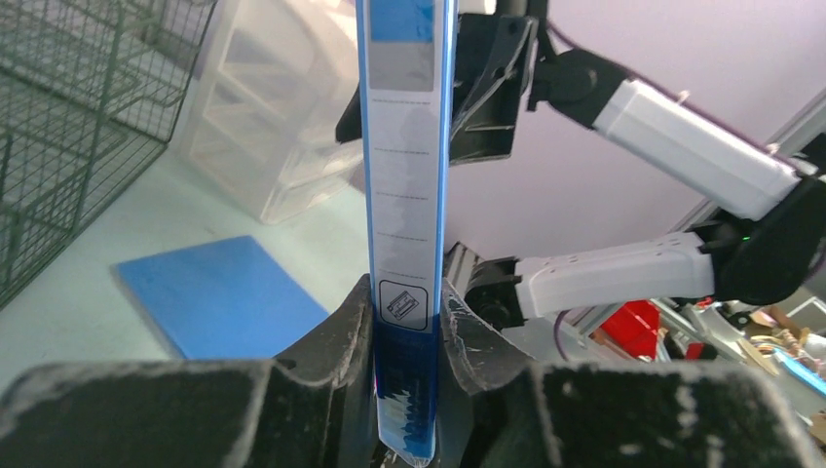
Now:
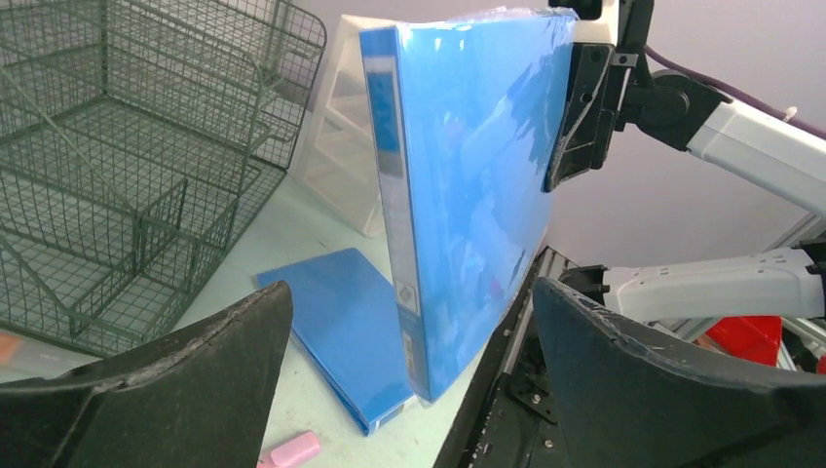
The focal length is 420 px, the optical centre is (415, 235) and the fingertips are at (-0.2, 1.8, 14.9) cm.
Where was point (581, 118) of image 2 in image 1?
[491, 93]
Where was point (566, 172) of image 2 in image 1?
[475, 154]
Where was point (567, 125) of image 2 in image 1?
[472, 99]
